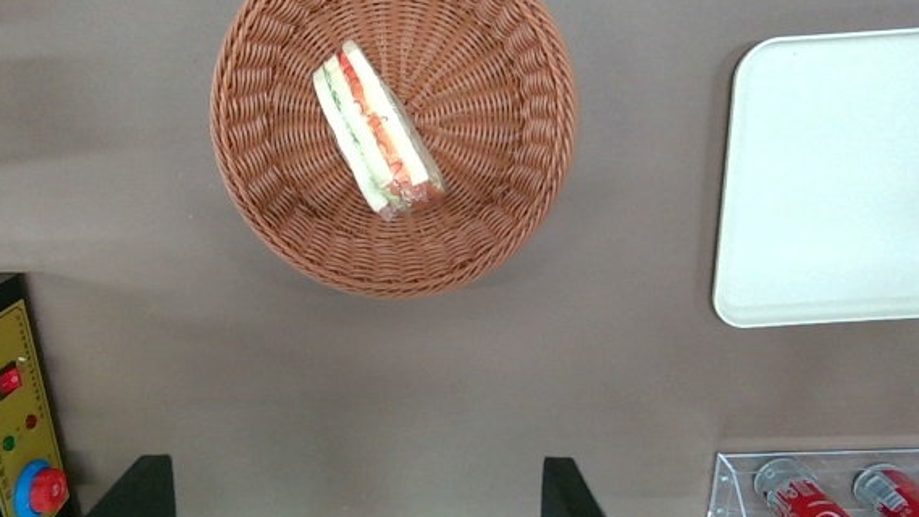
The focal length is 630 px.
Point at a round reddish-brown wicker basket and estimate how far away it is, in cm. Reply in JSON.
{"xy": [503, 217], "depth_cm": 54.4}
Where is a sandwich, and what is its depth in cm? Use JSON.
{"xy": [375, 131], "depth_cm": 46.2}
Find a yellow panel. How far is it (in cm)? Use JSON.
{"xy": [2, 419], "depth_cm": 56.3}
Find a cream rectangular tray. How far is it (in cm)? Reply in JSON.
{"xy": [826, 176], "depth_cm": 56.4}
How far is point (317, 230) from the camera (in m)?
0.564
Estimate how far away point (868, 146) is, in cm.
55.5
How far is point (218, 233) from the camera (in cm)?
58.9
